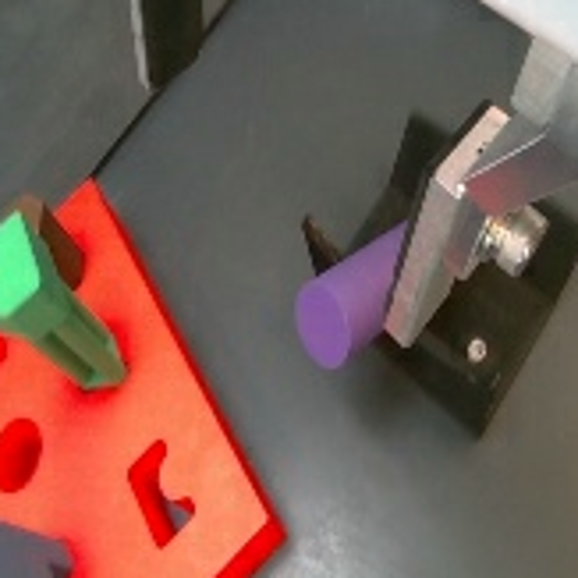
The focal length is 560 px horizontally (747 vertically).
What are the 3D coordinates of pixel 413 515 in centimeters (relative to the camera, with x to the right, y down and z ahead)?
(7.1, 9.8, 32.7)

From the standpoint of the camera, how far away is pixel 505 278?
354 mm

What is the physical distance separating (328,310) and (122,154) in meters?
0.28

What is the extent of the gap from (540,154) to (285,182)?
1.064 feet

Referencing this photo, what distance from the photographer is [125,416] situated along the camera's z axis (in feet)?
1.07

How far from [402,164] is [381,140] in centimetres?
3.7

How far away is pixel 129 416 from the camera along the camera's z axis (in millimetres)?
327

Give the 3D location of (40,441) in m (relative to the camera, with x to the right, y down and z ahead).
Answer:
(-0.168, 0.078, 0.364)

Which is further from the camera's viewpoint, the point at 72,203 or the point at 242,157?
the point at 242,157

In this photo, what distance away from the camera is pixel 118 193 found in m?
0.45

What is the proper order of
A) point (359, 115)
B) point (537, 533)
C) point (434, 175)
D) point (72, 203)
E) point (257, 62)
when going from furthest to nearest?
point (257, 62) > point (359, 115) > point (72, 203) > point (537, 533) > point (434, 175)

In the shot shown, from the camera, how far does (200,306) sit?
40.0cm

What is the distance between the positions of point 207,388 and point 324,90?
0.20 metres

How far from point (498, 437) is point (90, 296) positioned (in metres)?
0.26

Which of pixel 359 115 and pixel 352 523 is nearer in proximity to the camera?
pixel 352 523

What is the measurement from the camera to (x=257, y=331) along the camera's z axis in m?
0.39

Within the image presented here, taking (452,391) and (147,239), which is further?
(147,239)

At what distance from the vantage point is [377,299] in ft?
0.86

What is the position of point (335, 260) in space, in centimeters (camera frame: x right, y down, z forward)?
(2.6, -1.2, 32.1)

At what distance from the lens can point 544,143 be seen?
0.330ft

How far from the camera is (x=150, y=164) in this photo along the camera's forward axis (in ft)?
1.49

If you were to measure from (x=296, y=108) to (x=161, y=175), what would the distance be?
0.12 metres

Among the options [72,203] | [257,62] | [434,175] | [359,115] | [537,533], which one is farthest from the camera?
[257,62]
